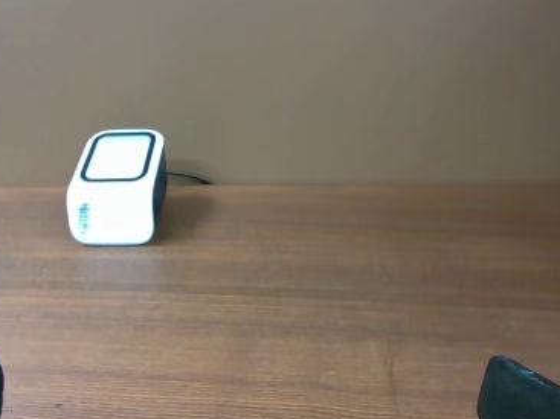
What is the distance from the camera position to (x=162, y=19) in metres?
0.552

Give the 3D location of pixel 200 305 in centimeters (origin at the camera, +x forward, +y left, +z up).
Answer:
(41.7, 6.8, -8.1)

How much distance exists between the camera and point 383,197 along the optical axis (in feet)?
1.975

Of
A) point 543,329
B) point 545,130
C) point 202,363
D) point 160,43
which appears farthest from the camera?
point 545,130

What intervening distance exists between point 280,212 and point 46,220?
0.272 metres

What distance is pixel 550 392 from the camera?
8.0cm

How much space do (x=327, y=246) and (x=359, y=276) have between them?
58mm

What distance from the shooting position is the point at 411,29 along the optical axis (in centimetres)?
55.7

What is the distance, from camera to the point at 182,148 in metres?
0.624

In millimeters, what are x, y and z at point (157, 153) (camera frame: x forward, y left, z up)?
(530, 133, 62)

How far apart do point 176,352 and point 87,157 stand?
0.859 ft

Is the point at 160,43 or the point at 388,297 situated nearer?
the point at 388,297

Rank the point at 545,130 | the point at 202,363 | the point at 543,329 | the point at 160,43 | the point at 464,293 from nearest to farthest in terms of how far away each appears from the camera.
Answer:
the point at 202,363, the point at 543,329, the point at 464,293, the point at 160,43, the point at 545,130

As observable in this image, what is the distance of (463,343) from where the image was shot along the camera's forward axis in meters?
0.377

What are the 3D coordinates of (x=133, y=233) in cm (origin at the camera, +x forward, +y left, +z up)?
(49.7, 15.0, -2.5)

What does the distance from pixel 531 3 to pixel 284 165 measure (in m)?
0.324

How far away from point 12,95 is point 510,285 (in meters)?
0.592

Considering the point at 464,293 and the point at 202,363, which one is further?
the point at 464,293

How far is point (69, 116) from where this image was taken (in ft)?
1.984

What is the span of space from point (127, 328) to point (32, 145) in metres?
0.357

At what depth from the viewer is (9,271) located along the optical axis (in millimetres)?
460

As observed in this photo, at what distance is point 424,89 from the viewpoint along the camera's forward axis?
0.587m

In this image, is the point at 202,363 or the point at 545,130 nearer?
the point at 202,363
